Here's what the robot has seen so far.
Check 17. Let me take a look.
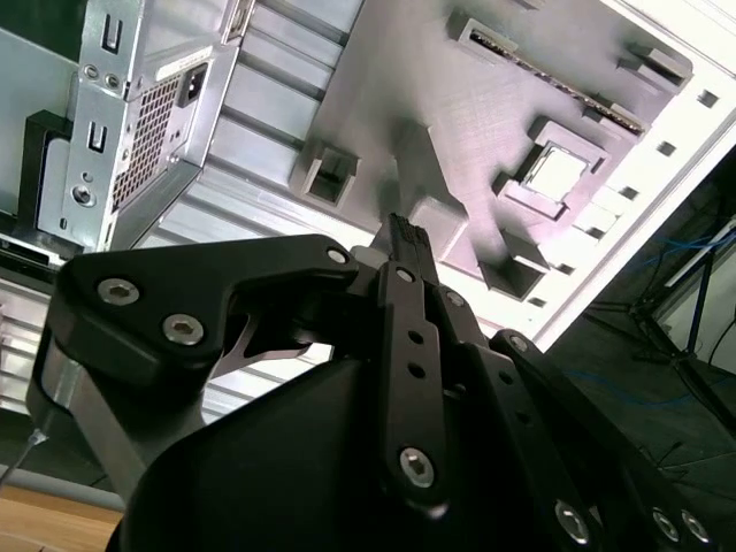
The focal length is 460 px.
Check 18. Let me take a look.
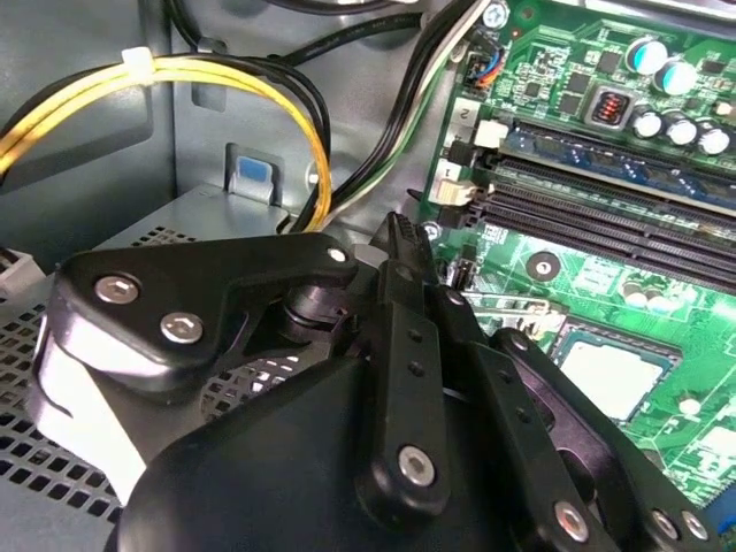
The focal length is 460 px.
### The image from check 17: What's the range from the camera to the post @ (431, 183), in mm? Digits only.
226

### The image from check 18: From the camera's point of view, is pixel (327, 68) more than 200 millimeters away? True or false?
False

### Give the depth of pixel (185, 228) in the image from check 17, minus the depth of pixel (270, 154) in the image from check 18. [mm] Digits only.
195

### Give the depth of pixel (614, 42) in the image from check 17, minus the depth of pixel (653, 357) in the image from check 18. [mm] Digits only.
126

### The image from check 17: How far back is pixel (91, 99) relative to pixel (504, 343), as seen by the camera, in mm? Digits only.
38

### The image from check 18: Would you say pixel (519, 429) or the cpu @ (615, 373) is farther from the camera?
cpu @ (615, 373)

